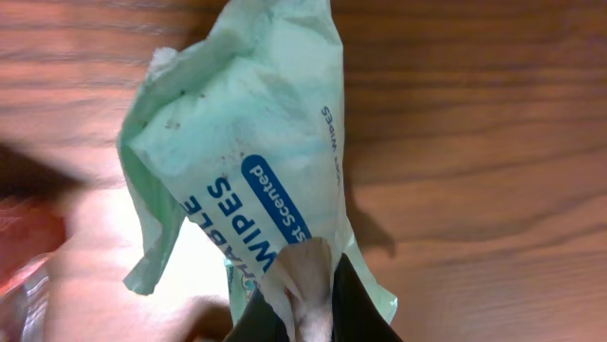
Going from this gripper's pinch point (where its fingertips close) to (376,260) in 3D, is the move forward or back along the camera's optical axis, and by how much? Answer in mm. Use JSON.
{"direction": "forward", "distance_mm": 41}

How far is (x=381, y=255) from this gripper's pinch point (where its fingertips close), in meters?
0.054

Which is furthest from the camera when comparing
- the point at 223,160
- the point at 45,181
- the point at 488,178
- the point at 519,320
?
the point at 519,320

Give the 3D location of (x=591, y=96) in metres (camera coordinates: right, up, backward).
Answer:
(0.109, 0.027, -0.114)

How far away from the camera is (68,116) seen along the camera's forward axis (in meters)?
0.089

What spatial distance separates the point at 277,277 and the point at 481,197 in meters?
0.099

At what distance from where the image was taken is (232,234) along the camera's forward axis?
0.075 m

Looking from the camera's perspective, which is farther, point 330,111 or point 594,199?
point 594,199

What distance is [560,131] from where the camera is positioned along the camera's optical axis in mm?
120

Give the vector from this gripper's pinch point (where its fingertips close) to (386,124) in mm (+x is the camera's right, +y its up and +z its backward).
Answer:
(30, 50, -11)

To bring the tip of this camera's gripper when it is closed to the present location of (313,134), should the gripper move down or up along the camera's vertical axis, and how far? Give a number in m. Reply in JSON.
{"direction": "up", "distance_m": 0.044}

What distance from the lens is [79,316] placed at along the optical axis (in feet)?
0.406

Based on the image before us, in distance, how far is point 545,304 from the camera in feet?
0.575

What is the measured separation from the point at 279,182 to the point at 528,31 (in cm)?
9.6

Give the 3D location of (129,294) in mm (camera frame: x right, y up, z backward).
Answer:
(-69, -50, -123)

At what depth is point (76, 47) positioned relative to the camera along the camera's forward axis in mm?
81

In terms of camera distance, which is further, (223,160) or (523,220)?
(523,220)

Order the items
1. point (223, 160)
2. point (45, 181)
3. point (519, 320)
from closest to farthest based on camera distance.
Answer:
point (223, 160) < point (45, 181) < point (519, 320)

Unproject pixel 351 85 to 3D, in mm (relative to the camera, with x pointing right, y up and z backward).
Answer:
(16, 27, -98)

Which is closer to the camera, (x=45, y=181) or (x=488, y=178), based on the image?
(x=45, y=181)

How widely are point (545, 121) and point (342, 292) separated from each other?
0.348 ft

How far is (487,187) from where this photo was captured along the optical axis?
12.7 cm

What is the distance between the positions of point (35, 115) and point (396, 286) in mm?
153

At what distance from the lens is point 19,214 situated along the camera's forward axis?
0.287 ft

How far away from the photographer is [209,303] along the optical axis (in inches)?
5.19

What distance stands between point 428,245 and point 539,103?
0.231ft
